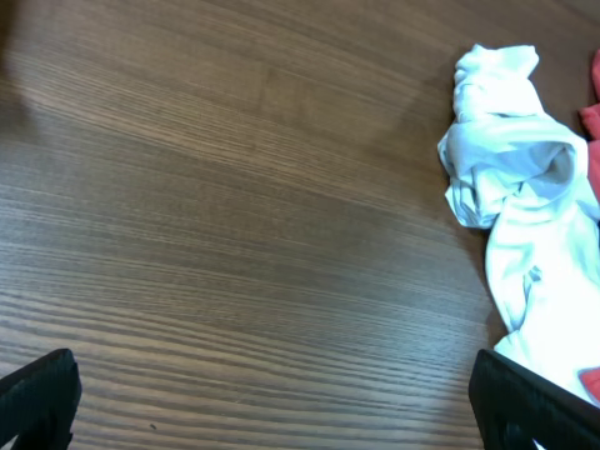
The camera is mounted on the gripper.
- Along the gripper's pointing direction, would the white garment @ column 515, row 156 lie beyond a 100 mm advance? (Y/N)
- Y
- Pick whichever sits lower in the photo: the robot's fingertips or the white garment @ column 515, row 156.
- The robot's fingertips are lower in the photo.
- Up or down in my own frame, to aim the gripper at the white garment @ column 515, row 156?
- Move down.
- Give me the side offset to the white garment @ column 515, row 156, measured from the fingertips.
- Looks like 0.216 m to the right.
